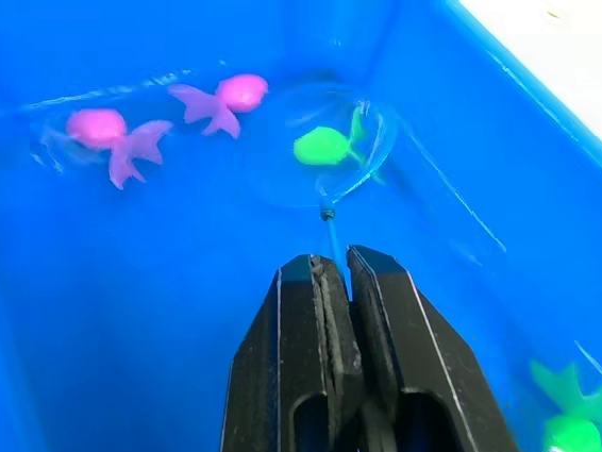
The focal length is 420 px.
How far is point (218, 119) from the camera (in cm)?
18.9
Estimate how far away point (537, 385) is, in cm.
15.6
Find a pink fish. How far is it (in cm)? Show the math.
Position in the image: (100, 128)
Opposite edges: (77, 140), (161, 159)
Size in pixels = √((161 - 77)² + (159 - 140)²) = 86 px
Actual size ≈ 3.6 cm
Depth = focal length × actual size / size in pixels = 420 × 3.6 / 86 = 17.6 cm
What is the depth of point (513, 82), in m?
0.151
